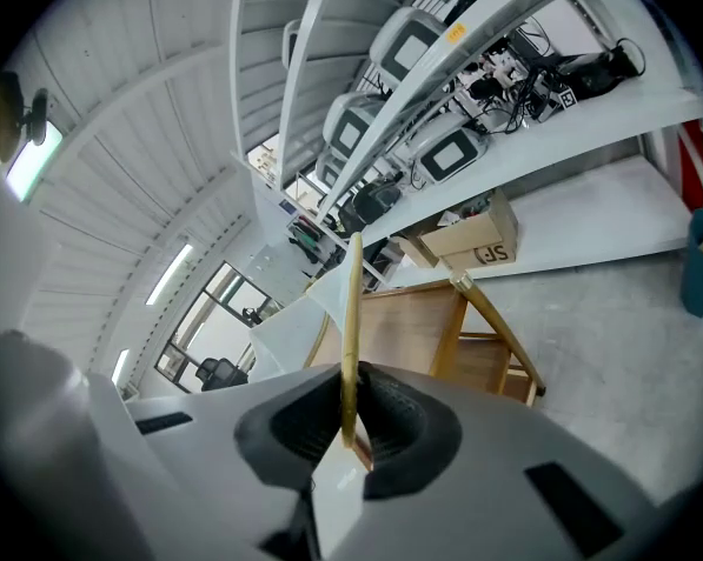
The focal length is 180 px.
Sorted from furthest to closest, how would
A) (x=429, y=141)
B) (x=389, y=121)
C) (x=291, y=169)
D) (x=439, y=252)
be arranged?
(x=291, y=169) > (x=439, y=252) > (x=429, y=141) > (x=389, y=121)

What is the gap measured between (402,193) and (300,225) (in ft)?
11.146

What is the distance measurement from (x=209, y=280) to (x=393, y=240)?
4403 mm

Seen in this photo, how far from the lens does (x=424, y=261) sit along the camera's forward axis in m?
1.169

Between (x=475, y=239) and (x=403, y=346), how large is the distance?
27.61 inches

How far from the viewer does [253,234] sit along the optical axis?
4024 millimetres

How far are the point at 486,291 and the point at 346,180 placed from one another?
1.002m

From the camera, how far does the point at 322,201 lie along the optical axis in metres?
1.254

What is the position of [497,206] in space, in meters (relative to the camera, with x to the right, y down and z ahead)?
(0.631, -0.321, 0.610)

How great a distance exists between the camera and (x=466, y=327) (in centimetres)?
85.9

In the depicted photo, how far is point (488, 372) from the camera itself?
0.302 m

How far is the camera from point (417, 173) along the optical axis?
0.772 m

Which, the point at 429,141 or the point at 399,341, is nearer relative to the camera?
the point at 399,341

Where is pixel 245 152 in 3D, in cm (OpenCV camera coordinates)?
(-85.3, -102.7, 112.7)

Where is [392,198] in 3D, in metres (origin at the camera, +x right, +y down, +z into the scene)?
(0.303, -0.608, 1.226)

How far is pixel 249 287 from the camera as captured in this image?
4.177 m

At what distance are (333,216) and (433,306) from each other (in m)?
4.663

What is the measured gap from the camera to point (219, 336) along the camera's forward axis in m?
3.748

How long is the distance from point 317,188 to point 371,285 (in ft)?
13.729

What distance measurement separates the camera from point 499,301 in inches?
31.26

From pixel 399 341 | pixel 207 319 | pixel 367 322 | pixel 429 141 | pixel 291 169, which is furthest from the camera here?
pixel 207 319

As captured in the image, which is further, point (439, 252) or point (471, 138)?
point (439, 252)
